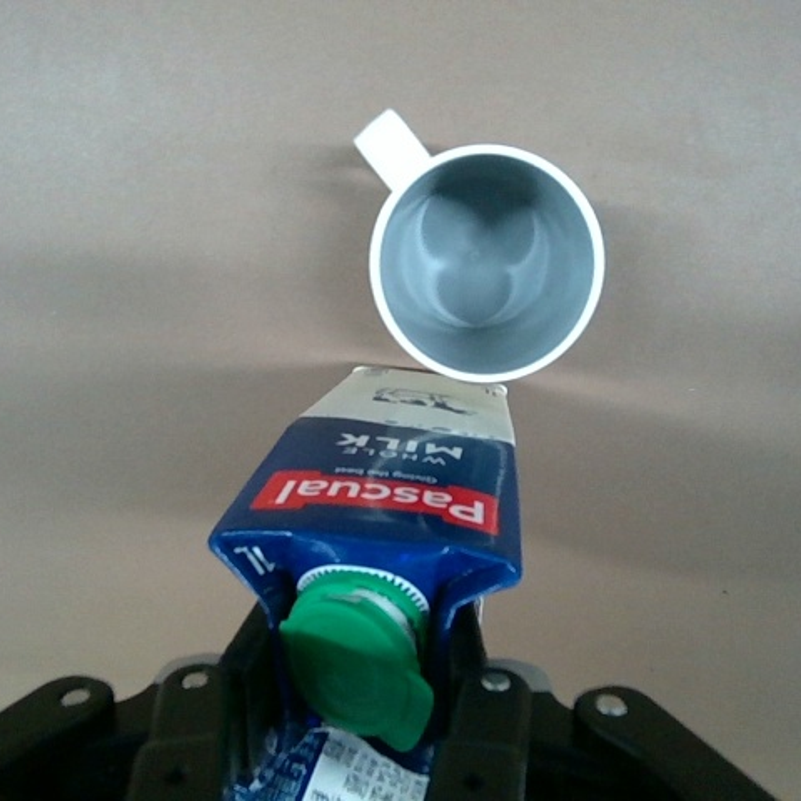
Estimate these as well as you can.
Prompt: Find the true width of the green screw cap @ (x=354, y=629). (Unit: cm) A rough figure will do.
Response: Close to 3 cm.

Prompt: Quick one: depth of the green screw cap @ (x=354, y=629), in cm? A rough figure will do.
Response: Somewhere near 12 cm.

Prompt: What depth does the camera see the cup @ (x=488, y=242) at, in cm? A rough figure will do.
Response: 31 cm or so.

